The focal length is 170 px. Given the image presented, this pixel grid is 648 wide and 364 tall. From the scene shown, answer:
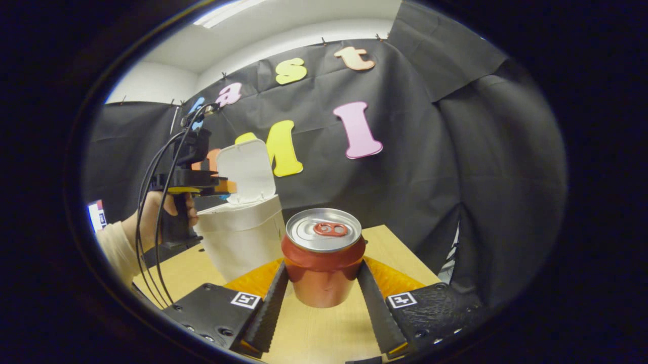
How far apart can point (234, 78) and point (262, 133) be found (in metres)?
0.68

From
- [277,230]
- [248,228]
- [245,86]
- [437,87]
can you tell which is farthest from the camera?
[245,86]

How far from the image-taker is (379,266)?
0.362 feet

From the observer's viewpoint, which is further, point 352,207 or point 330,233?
point 352,207

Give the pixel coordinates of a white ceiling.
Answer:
(284, 20)

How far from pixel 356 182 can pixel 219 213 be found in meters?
0.56

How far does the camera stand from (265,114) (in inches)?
29.95

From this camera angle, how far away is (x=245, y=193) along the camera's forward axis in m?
0.46

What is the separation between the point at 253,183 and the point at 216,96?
100.2 cm

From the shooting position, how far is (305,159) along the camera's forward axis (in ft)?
2.42

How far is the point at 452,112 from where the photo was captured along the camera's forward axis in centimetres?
44.8

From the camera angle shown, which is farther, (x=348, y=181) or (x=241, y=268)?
(x=348, y=181)

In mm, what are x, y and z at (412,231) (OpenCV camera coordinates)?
(420, 243, 677)

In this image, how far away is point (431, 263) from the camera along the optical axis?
666 millimetres

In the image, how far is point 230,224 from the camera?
10.50 inches

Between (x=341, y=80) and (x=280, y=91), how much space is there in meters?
0.35

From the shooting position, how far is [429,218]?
0.65 metres

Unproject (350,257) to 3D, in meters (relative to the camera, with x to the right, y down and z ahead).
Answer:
(0.016, 0.053, 0.098)
